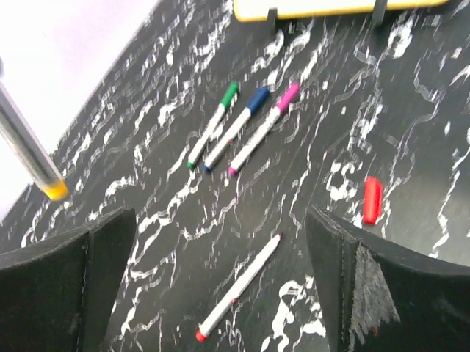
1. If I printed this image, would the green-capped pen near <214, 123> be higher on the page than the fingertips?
yes
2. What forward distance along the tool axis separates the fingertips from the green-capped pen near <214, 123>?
9.4 inches
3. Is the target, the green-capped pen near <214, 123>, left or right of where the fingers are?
left
